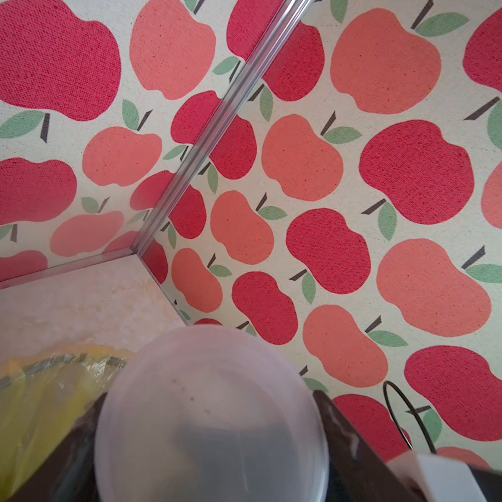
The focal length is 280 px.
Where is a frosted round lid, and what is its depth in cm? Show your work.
Pixel: (240, 426)
Edges: (101, 413), (318, 413)
Size in pixels = 318 - 101 = 217 px
Real size ≈ 6.1 cm
Depth = focal length * real size / size in pixels = 280 * 6.1 / 217 = 7.9 cm
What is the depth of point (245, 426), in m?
0.077
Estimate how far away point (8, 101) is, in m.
0.350
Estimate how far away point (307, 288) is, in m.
0.639
